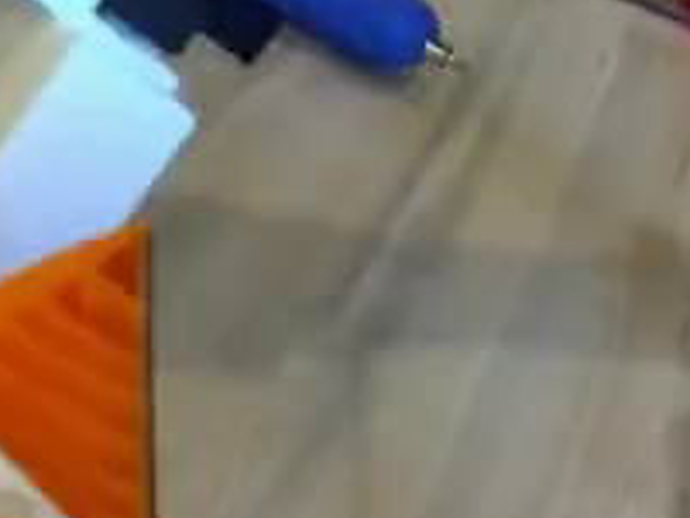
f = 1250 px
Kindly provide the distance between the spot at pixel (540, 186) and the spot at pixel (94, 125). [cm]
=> 37.5 centimeters
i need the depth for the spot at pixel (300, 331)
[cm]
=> 45.2 centimeters
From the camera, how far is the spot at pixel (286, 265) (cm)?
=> 48.1 centimeters
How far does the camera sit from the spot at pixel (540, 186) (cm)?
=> 59.9 centimeters
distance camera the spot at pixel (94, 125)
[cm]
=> 25.1 centimeters
